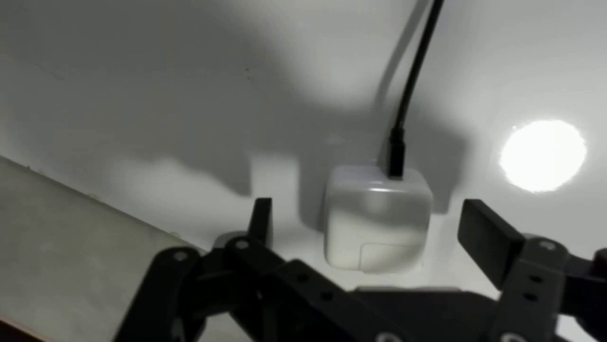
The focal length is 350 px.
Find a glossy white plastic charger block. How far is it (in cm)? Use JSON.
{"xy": [378, 208], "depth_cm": 15.4}
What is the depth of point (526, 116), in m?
0.156
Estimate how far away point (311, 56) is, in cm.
15.7
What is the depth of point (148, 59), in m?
0.166
